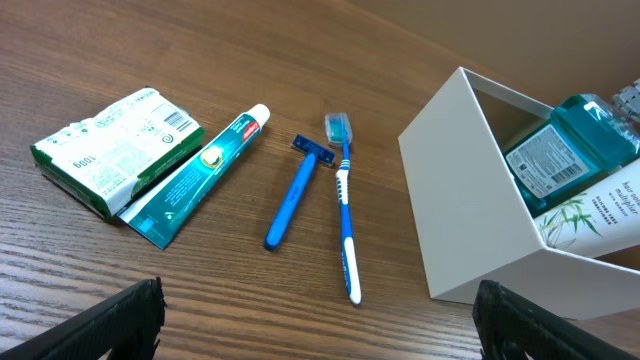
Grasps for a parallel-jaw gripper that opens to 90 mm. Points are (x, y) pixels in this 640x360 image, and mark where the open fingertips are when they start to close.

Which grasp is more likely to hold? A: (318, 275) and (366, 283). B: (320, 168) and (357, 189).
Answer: B

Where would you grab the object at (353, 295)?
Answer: [[322, 191], [353, 196]]

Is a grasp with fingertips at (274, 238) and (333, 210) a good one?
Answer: No

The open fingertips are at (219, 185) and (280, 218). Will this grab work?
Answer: No

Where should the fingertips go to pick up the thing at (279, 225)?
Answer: [[272, 190], [308, 209]]

